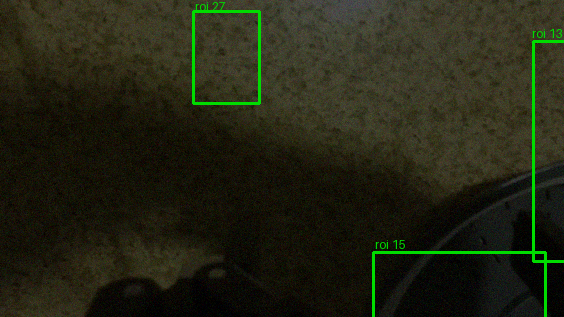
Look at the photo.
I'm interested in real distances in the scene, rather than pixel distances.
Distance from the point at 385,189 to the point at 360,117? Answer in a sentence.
The point at 385,189 lies at a distance from the point at 360,117 of about 1.9 inches.
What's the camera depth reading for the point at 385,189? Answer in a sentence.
Judging by eye, the point at 385,189 is 11.7 inches from the camera.
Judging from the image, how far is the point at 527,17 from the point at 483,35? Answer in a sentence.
The vector from the point at 527,17 to the point at 483,35 has a length of 1.0 inches.
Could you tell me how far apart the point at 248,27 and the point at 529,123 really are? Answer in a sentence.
The point at 529,123 lies at a distance from the point at 248,27 of about 7.1 inches.
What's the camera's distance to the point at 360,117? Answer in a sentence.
Along the camera's viewing axis, the point at 360,117 is 11.5 inches out.
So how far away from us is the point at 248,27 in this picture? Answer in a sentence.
The point at 248,27 lies at roughly 11.4 inches from the camera.
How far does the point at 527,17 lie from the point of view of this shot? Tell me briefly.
The point at 527,17 sits 10.8 inches from the camera.
